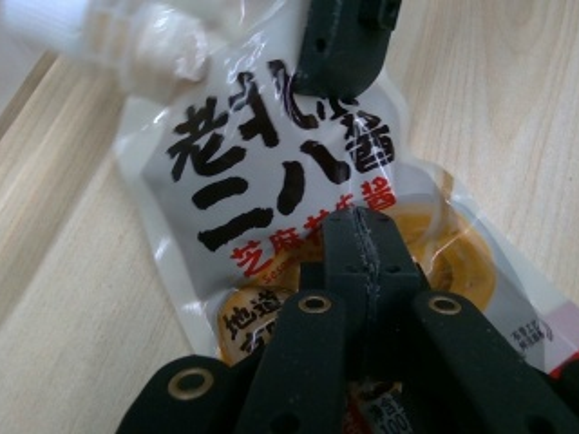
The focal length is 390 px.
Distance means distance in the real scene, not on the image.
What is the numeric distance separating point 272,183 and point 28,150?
8.4 cm

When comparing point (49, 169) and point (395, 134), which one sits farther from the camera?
point (49, 169)

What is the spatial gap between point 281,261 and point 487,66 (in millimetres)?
107

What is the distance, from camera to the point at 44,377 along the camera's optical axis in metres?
0.104

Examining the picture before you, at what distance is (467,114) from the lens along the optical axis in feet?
0.421

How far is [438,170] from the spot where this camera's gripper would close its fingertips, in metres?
0.038

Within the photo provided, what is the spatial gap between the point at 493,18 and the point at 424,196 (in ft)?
0.315

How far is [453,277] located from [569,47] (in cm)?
11.3

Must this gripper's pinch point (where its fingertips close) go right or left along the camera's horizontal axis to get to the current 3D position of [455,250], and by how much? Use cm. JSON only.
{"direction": "right", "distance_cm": 2.1}

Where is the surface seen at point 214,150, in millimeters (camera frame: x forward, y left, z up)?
(84, 16, 14)

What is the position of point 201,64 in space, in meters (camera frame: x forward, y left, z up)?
(0.083, 0.018, 0.032)

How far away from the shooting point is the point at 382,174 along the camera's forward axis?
0.088 m

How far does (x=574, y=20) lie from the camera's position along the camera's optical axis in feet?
0.464

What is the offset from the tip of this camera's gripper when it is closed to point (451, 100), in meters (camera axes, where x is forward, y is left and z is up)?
(0.018, -0.037, 0.048)

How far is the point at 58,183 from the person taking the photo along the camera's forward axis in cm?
11.9

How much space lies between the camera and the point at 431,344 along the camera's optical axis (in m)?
0.060

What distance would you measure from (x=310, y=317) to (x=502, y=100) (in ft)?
0.366

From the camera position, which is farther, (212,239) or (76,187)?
(76,187)

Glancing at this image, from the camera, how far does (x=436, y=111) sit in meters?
0.129

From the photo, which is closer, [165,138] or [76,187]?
[165,138]

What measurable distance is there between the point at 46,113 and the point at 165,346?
8.1cm

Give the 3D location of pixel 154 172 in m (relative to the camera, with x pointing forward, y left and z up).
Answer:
(0.088, 0.029, 0.010)

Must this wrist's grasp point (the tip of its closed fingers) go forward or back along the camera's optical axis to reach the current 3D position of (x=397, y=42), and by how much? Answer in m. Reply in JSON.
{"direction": "forward", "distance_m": 0.024}

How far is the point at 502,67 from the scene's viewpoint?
0.134m

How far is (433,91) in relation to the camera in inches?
5.15
